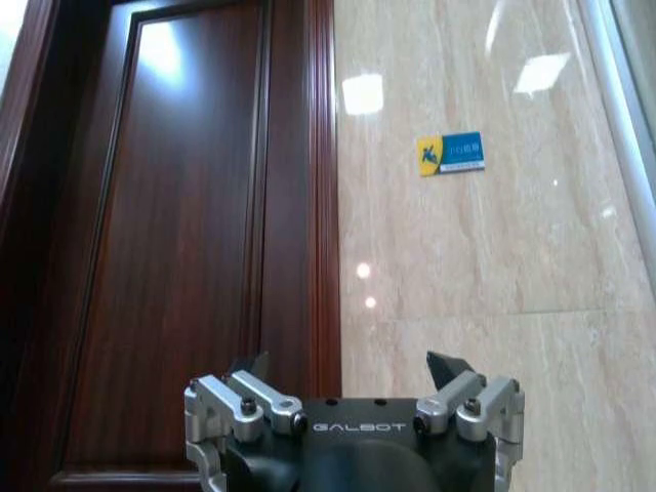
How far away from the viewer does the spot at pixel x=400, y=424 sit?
5.6 in.
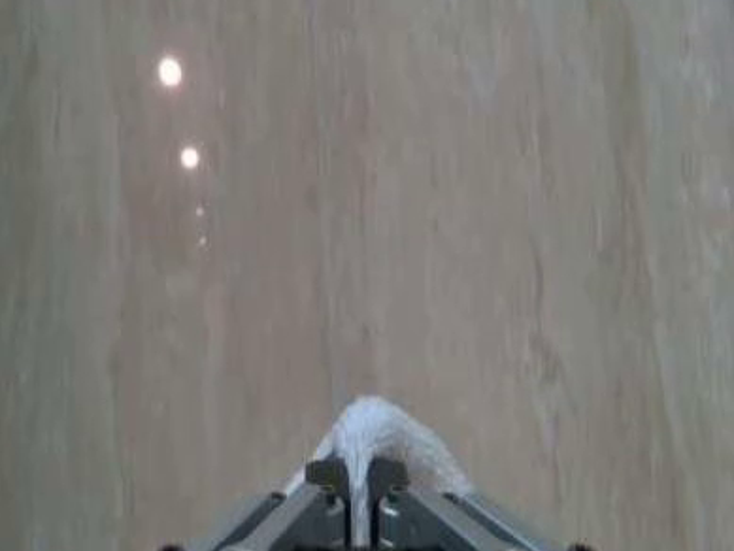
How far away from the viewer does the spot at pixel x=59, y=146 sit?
11.6 in.
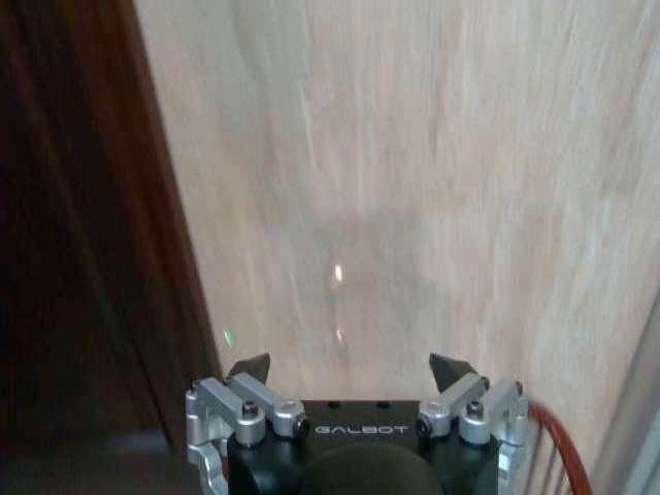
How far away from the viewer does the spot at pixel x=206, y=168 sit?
13.6 in.
